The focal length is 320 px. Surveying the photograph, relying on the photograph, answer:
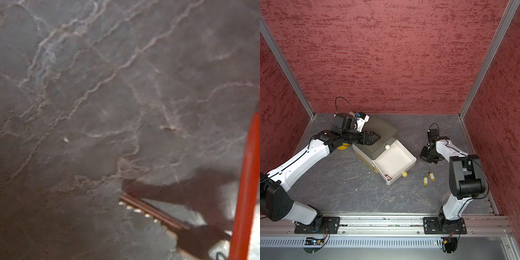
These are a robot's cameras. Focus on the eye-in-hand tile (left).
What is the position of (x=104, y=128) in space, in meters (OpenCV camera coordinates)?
(-0.008, 0.000, 0.131)

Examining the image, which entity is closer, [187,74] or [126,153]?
[187,74]

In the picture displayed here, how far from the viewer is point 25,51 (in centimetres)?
13.7

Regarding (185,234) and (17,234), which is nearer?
(185,234)

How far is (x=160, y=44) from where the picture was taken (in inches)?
4.19

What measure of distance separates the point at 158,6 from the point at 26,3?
0.049 m

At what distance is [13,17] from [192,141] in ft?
0.248

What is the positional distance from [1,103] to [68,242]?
0.064m

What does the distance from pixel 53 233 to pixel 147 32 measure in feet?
0.338

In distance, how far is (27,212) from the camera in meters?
0.171

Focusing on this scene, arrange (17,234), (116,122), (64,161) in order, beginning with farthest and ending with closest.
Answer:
(17,234), (64,161), (116,122)

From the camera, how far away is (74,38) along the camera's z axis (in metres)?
0.123

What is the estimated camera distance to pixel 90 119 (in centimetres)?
13.3

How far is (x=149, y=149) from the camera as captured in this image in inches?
4.86

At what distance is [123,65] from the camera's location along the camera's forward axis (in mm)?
117

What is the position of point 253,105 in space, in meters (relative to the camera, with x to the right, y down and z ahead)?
(0.039, -0.008, 0.096)

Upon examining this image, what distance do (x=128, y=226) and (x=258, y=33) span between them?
0.093 m

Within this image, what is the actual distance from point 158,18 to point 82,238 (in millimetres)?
101

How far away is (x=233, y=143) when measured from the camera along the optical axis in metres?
0.104

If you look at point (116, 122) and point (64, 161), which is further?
point (64, 161)

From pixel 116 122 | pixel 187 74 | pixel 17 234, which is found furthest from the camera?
pixel 17 234

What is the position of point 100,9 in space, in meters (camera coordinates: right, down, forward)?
(-0.008, -0.037, 0.114)

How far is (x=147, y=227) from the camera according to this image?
13.8 centimetres
